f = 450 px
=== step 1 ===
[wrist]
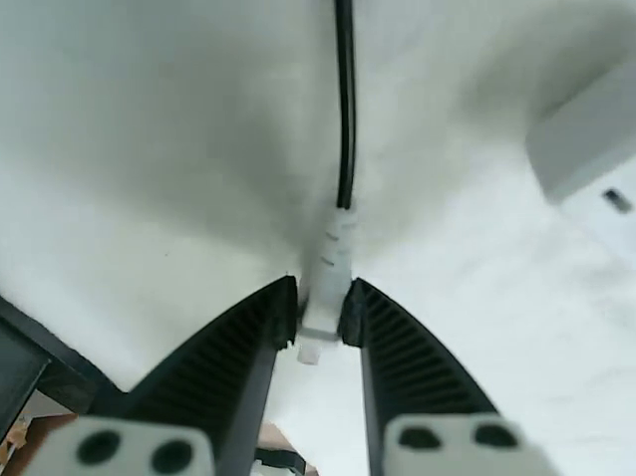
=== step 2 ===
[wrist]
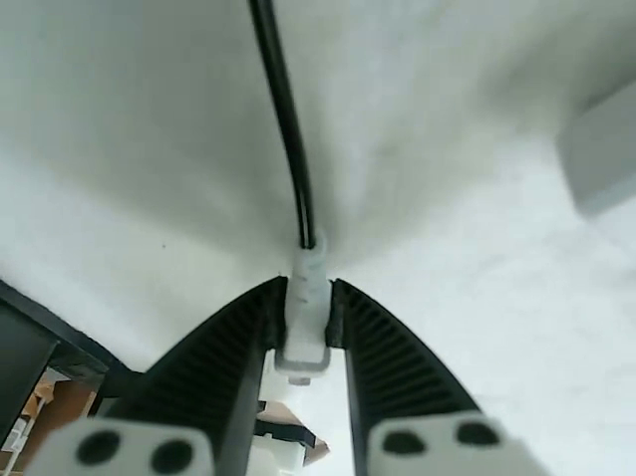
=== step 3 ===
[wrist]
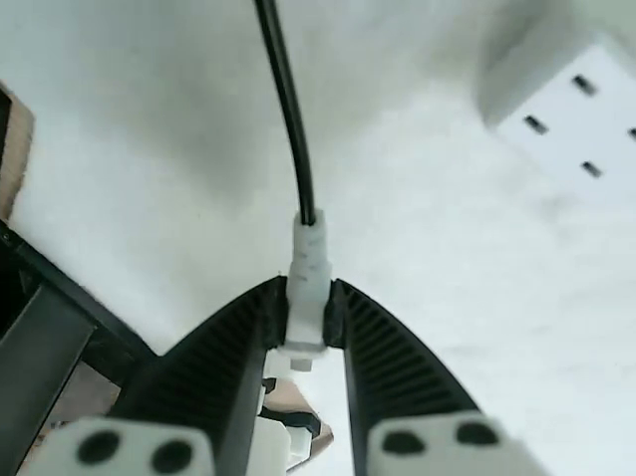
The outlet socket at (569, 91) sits ten centimetres from the camera.
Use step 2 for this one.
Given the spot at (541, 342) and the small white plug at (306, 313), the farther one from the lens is the spot at (541, 342).
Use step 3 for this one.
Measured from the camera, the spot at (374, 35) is twelve centimetres away.
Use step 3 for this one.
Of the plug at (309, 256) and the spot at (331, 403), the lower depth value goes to the plug at (309, 256).
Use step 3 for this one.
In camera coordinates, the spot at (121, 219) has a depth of eighteen centimetres.
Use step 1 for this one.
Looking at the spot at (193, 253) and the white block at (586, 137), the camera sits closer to the white block at (586, 137).
